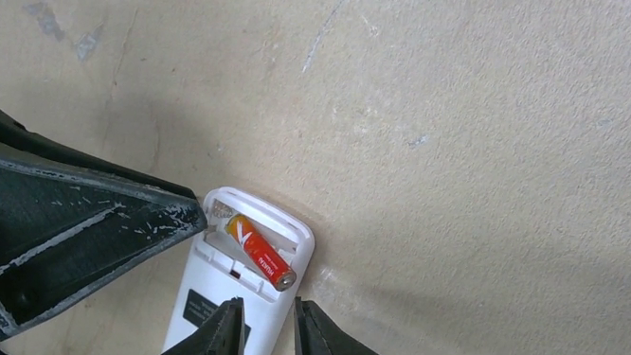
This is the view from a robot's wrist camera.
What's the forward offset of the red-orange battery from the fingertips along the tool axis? approximately 1.4 cm
